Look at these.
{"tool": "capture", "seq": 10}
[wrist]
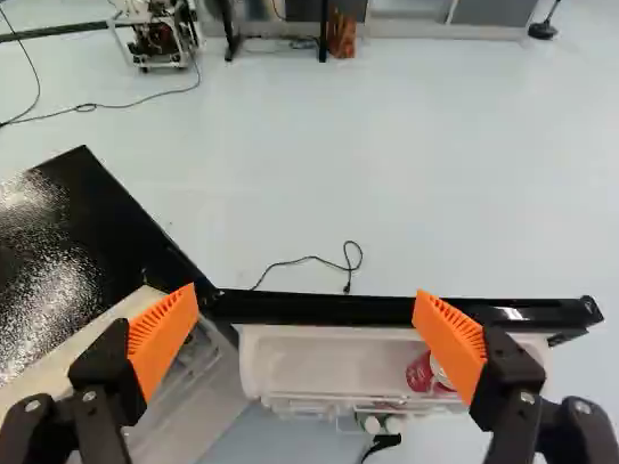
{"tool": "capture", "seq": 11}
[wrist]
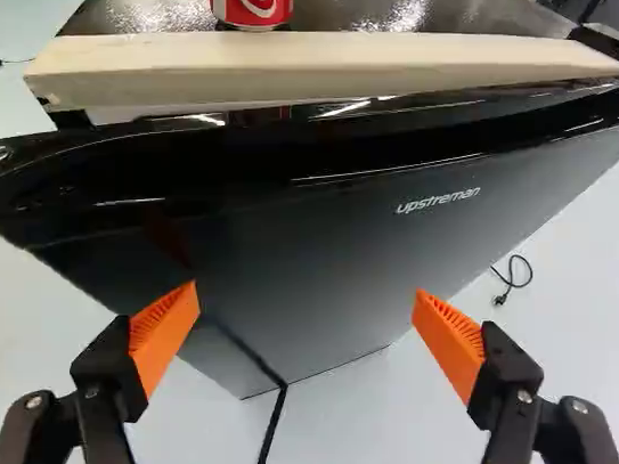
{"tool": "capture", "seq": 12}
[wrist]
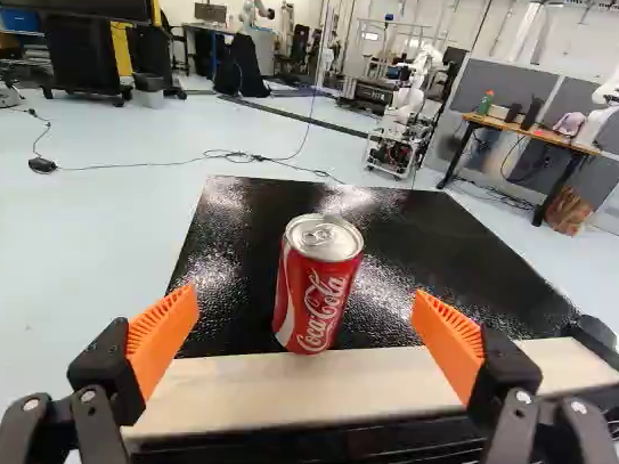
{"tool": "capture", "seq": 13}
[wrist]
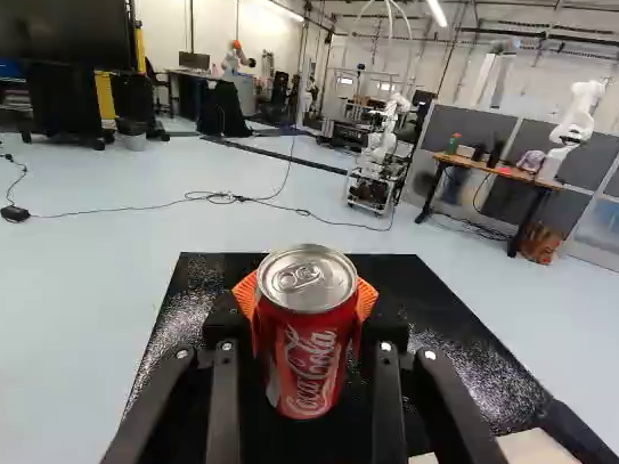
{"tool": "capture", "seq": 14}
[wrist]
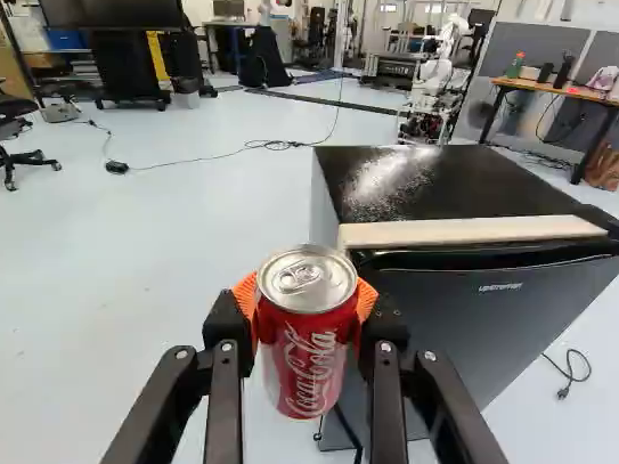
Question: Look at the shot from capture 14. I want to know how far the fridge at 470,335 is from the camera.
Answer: 1.6 feet.

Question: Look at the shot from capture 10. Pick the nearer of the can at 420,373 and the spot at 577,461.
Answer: The spot at 577,461.

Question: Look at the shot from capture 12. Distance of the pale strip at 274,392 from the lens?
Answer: 0.7 feet.

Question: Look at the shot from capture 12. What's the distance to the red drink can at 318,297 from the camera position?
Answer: 0.7 feet.

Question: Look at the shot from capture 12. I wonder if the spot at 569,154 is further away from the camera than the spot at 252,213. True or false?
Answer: True.

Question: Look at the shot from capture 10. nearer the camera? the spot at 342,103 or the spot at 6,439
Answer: The spot at 6,439.

